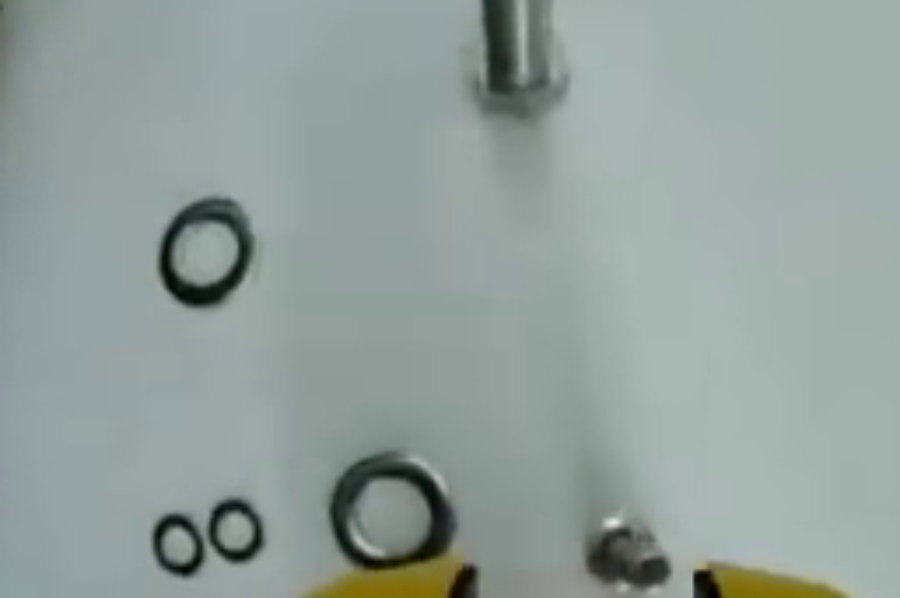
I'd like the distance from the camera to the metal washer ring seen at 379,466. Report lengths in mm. About 198 mm
